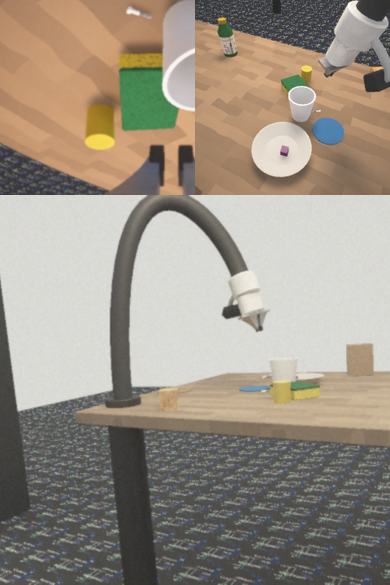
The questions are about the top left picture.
Do you think the bolt located at <138, 13> or the sponge located at <144, 94> is closer to the camera? -> bolt
please estimate depth for the cylinder located at <99, 127>
Measure in cm. Digits only. -> 30.5
What is the distance between the camera and the surface at <139, 153>? Measure in cm. Digits only. -> 43.0
Looking at this photo, what's the depth of the surface at <140, 20>? Measure in cm. Digits only. -> 23.1
Tell me the depth offset from the surface at <176, 87> to the surface at <186, 129>. Measure in cm. Digits only. -> 16.6
